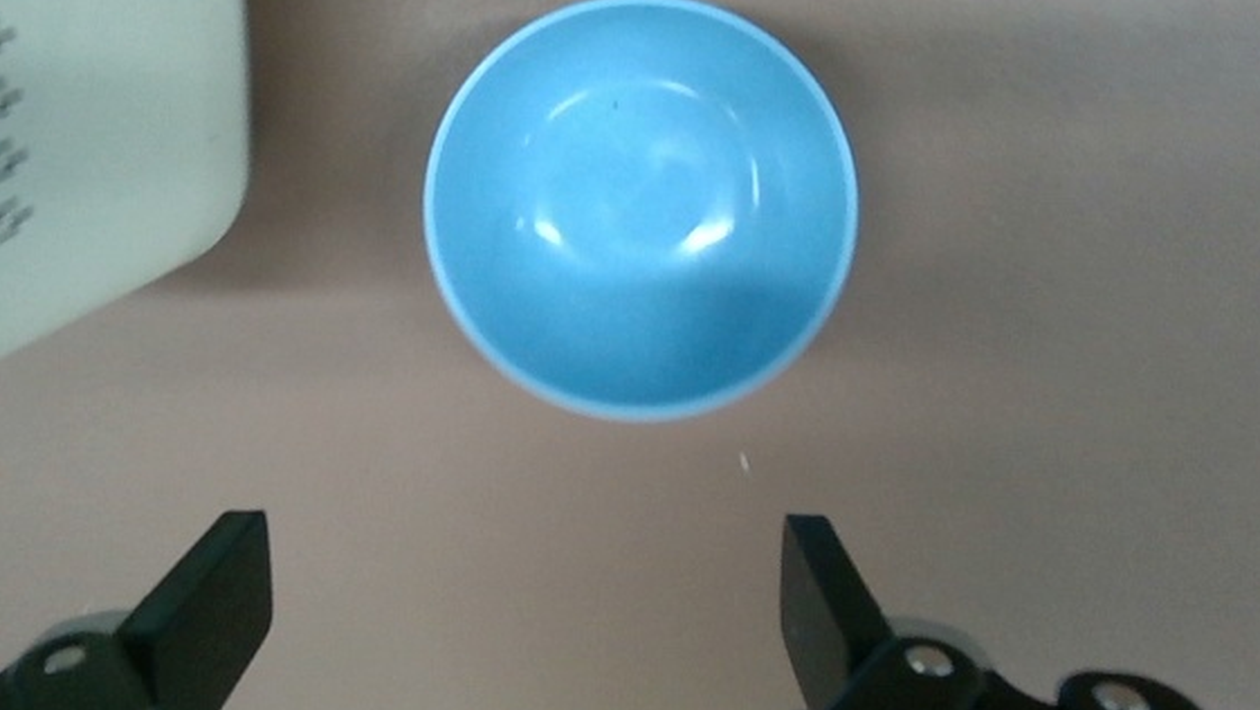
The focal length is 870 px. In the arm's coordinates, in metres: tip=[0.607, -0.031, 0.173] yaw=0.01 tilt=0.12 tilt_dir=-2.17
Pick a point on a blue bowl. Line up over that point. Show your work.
Blue bowl: pixel (641, 194)
Where the gripper would land: (579, 332)
Error right in the picture ~ 0.022 m
Error up in the picture ~ 0.048 m
Picture right, in the arm's axes = (cos(yaw), sin(yaw)) = (cos(0.01), sin(0.01)) = (1.000, 0.010)
Picture up, in the arm's axes = (-sin(yaw), cos(yaw)) = (-0.010, 1.000)
Move = error right * picture right + error up * picture up = 0.022 * (1.000, 0.010) + 0.048 * (-0.010, 1.000) = (0.022, 0.048) m
Goal = tip + move = (0.607, -0.031) + (0.022, 0.048) = (0.629, 0.017) m
Distance to move = sqrt(0.022**2 + 0.048**2) = 0.053 m
Already lined up (within 0.02 m)? 0.053 >= 0.02, so no
